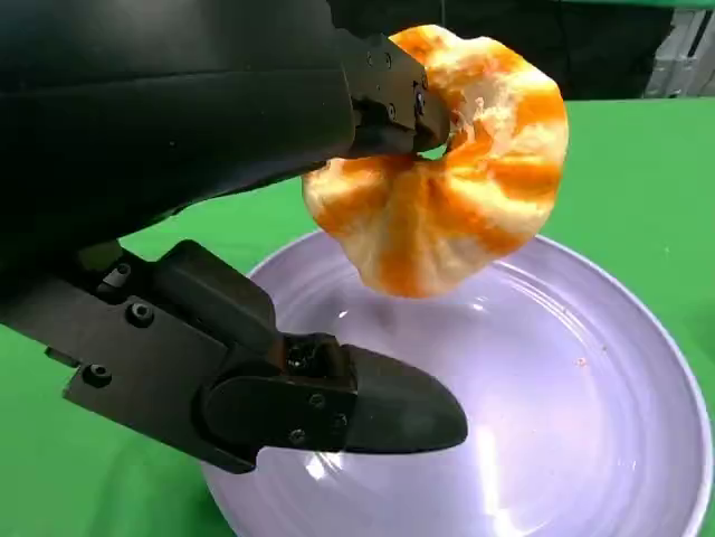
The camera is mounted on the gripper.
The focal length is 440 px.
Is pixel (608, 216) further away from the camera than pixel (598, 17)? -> no
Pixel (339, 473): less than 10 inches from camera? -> yes
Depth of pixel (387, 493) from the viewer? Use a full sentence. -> From where the picture was taken, pixel (387, 493) is about 6.2 inches away.
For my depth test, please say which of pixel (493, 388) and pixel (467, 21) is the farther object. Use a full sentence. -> Looking at pixel (493, 388) and pixel (467, 21), the one further back is pixel (467, 21).
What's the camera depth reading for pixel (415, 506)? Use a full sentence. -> The depth of pixel (415, 506) is 6.1 inches.
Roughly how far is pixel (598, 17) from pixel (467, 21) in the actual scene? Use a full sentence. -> Pixel (467, 21) lies at a distance from pixel (598, 17) of about 8.6 inches.
